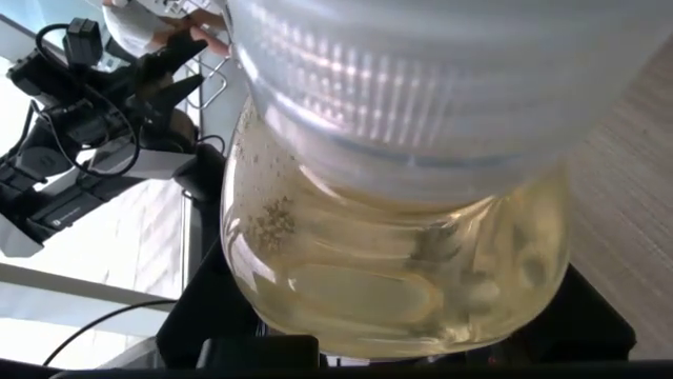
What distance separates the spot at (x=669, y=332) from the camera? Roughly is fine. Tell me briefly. Seen from the camera, the spot at (x=669, y=332) lies at a depth of 22cm.
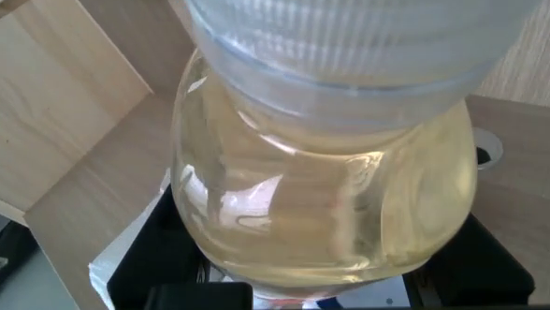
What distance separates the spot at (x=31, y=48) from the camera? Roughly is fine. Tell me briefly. Seen from the camera, the spot at (x=31, y=48) lies at a depth of 48cm.
